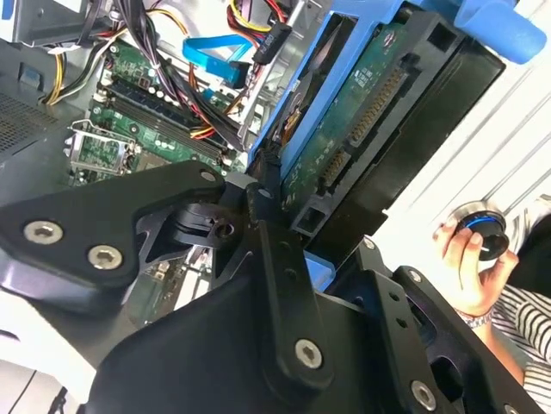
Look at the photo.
which one is more distant pixel 544,147 or pixel 346,236
Answer: pixel 544,147
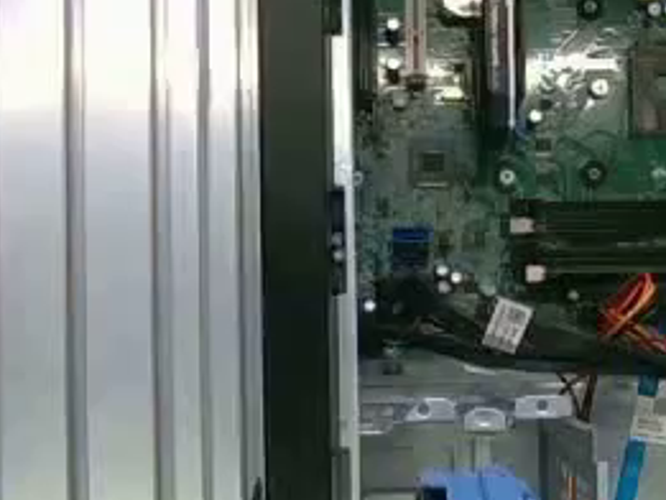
which one is more distant pixel 136,266 or pixel 664,345
Answer: pixel 136,266
